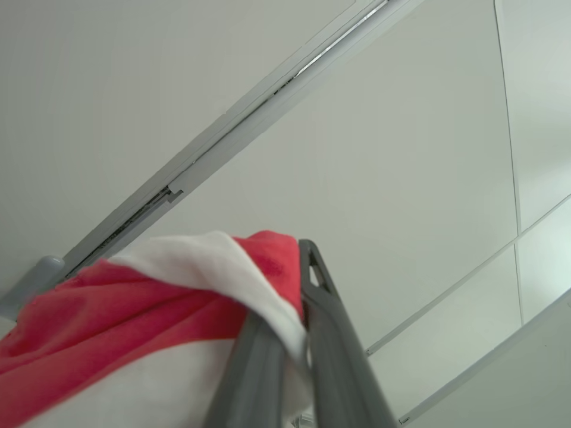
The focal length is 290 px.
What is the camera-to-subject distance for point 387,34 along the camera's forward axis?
529mm

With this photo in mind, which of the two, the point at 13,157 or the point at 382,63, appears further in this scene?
the point at 382,63

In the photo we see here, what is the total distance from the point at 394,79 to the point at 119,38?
487mm

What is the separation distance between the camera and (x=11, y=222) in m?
0.51

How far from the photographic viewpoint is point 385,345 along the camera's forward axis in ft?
3.56

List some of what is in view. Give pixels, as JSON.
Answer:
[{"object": "garment", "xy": [100, 321]}]

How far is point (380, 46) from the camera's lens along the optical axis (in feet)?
1.76

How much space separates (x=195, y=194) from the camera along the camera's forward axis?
58.2 centimetres

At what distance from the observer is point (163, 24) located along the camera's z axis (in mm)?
430

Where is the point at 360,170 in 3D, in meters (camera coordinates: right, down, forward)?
(0.172, -0.100, 0.673)

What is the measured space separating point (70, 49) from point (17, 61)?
71 millimetres

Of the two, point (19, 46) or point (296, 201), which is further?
point (296, 201)

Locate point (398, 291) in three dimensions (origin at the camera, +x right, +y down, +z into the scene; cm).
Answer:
(37.3, 25.8, 96.8)

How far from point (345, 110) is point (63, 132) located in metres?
0.49

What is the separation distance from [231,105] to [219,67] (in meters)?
0.06

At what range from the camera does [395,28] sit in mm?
526

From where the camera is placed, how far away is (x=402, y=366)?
3.895 ft
